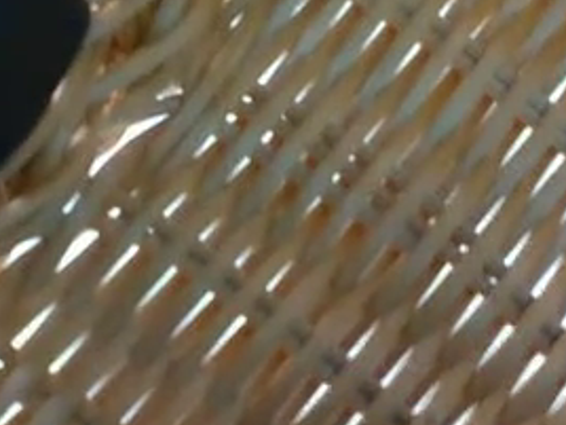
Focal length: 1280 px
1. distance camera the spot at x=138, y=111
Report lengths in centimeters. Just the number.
16.8
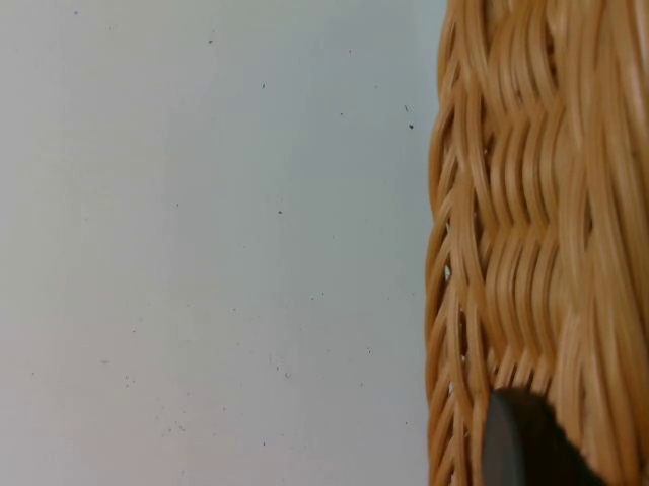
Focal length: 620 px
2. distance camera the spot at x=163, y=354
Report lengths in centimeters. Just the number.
28.8
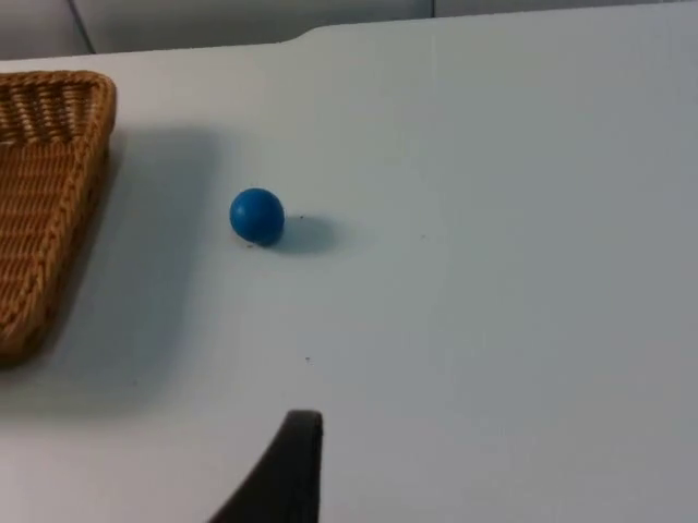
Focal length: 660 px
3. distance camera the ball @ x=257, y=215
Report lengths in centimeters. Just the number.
50.0
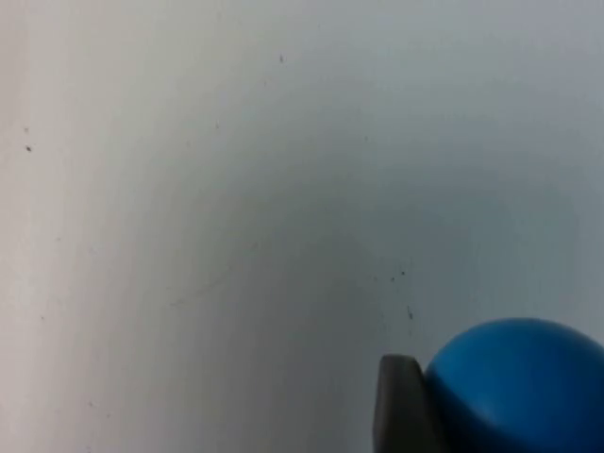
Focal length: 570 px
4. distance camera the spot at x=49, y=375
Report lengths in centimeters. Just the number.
28.7
